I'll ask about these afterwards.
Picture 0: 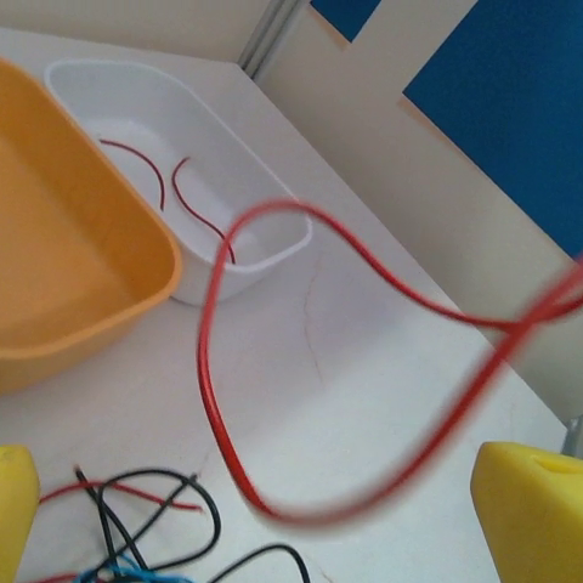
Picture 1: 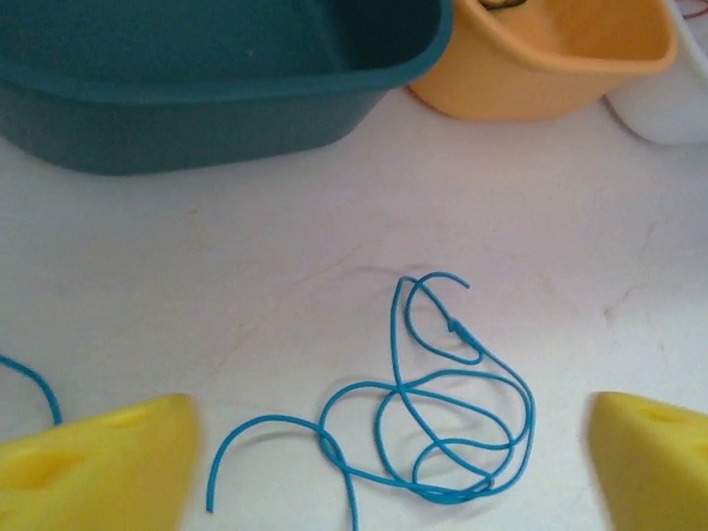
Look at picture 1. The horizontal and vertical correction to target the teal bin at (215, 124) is 51 mm to the left and 44 mm up.
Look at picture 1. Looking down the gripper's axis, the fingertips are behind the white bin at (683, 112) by 223 mm.
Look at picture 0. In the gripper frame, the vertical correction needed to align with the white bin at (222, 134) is 8 mm up.
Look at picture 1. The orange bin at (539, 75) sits 164 mm from the gripper's fingertips.
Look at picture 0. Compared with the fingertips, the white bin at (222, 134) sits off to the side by 27 mm to the left.
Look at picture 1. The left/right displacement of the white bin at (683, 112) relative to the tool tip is 179 mm to the right.
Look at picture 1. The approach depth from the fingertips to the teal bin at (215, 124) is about 68 mm.
